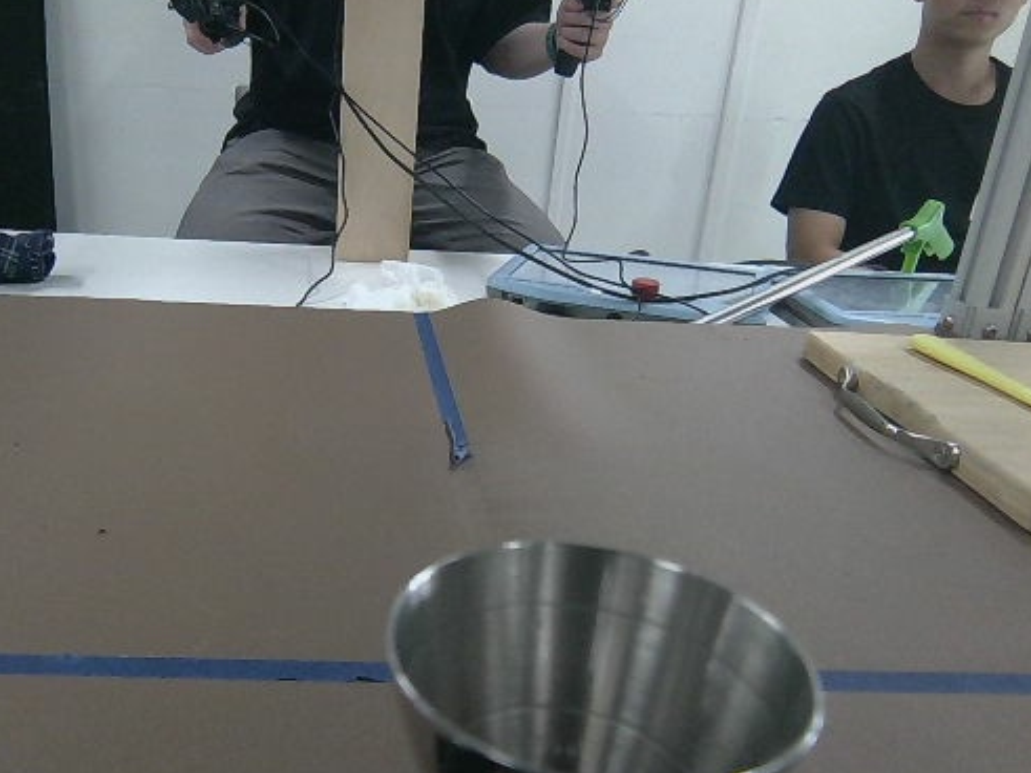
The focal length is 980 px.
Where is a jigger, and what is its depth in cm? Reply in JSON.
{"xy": [612, 708], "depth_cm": 13.2}
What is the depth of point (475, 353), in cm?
58.9
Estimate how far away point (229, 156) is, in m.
1.488
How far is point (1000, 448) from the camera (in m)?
0.444
